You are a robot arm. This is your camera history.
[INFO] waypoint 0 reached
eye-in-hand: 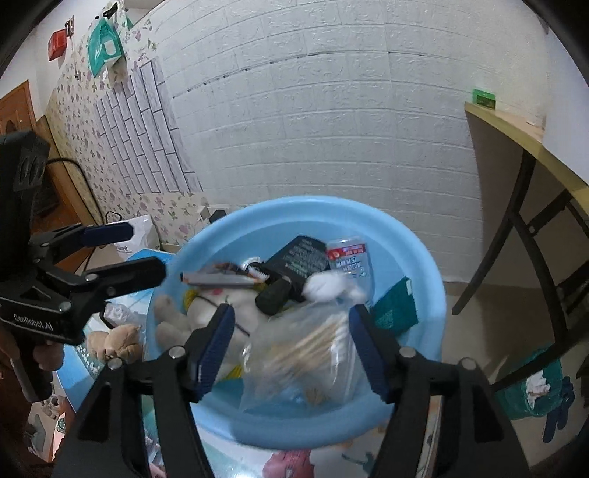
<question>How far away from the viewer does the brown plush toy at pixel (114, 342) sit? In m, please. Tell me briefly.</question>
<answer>Approximately 0.200 m.</answer>
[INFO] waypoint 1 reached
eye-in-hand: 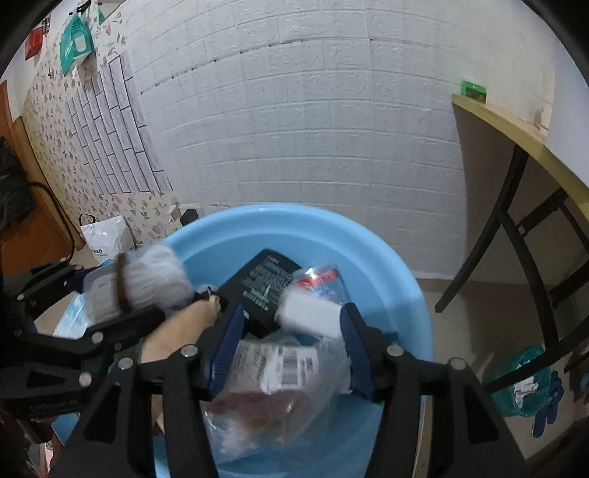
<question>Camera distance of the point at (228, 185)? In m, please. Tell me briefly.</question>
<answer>About 0.686 m from the camera.</answer>
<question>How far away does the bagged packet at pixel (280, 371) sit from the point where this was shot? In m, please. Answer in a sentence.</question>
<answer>The bagged packet at pixel (280, 371) sits about 0.097 m away.</answer>
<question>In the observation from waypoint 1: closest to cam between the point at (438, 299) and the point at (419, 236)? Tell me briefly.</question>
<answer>Should be the point at (419, 236).</answer>
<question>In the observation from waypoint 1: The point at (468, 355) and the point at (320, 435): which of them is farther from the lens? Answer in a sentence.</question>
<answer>That's the point at (468, 355).</answer>
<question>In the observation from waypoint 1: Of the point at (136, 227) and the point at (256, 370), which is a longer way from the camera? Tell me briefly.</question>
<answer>the point at (136, 227)</answer>
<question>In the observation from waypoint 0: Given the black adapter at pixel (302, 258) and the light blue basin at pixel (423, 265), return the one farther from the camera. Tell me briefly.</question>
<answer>Probably the black adapter.</answer>
